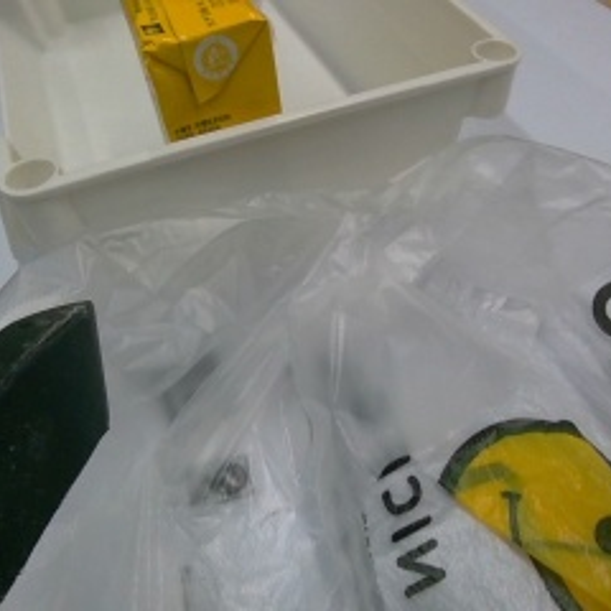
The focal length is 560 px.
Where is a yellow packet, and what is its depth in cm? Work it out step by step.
Location: (212, 72)
Edge pixels: (147, 73), (271, 35)
Apparent size = sqrt((271 - 147)^2 + (73 - 35)^2) = 130 px
Physical size ≈ 4.1 cm
Depth = focal length * physical size / apparent size = 560 * 4.1 / 130 = 17.7 cm
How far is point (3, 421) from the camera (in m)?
0.066
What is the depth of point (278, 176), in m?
0.202
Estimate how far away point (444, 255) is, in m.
0.215
